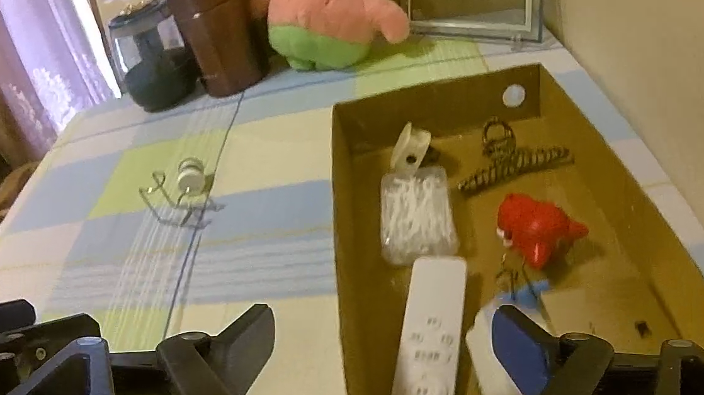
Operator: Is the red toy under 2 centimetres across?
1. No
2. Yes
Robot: 1.
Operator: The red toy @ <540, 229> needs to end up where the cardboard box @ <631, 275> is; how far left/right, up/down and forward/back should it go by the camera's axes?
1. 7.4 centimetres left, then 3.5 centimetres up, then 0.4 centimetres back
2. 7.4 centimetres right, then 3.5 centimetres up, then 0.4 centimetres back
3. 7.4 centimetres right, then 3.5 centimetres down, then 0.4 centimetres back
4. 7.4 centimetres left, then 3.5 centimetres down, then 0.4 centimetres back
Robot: 3.
